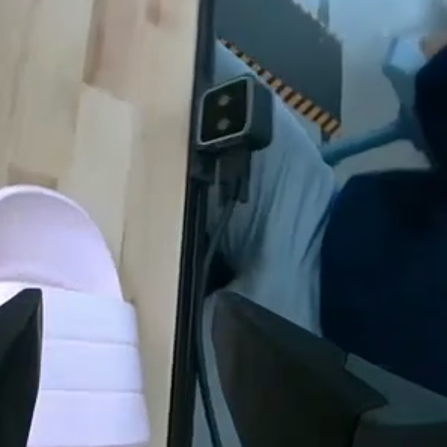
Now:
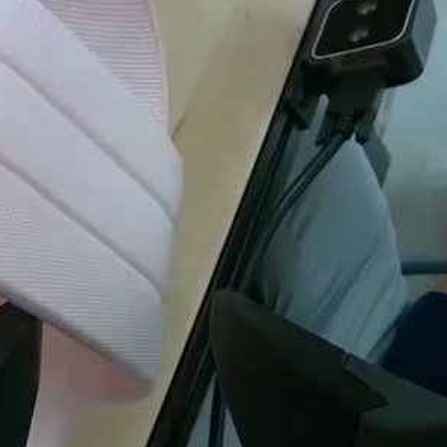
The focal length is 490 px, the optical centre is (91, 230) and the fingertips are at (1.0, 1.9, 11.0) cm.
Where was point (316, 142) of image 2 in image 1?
[219, 202]
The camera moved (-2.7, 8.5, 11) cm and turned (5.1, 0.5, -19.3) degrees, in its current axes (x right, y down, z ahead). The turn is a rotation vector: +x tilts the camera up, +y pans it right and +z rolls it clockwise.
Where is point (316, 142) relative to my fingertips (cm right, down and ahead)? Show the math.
In image 1: (219, 202)
Lens distortion: small
With the camera's turn undone = (219, 202) rotated by (-5.1, -0.5, 19.3) degrees = (210, 288)
Parallax in y = 288 - 142 = 146 px
Pixels from centre = 288 - 230 = 58 px
Depth = (focal length × move down - pixels from centre × move ahead) / parallax = (490 × 8.5 - 58 × 11) / 146 = (4165 - 638) / 146 = 3527 / 146 = 24.2 cm
Right of the camera ≈ 11.2 cm
Down from the camera ≈ -4.4 cm
Offset = (right, down, depth) - fingertips = (11.2, -4.4, 24.2) - (1.0, 1.9, 11.0) = (10.2, -6.3, 13.2) cm
Between the fingers? no
